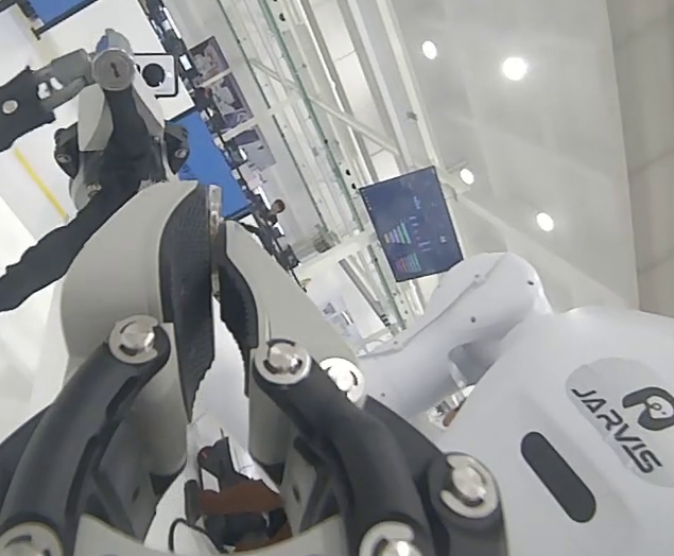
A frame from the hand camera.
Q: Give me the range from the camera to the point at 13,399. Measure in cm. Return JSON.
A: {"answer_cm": 44.5}
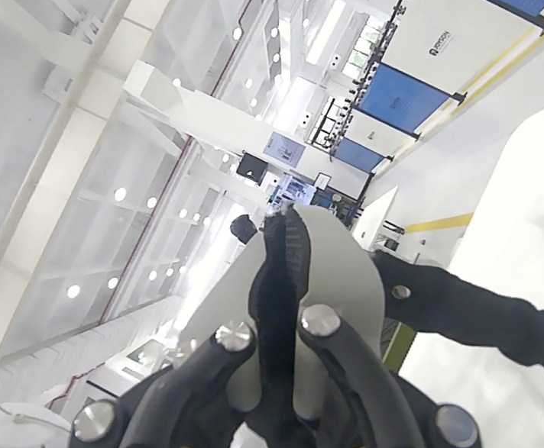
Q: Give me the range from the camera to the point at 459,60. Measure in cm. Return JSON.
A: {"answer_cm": 339.4}
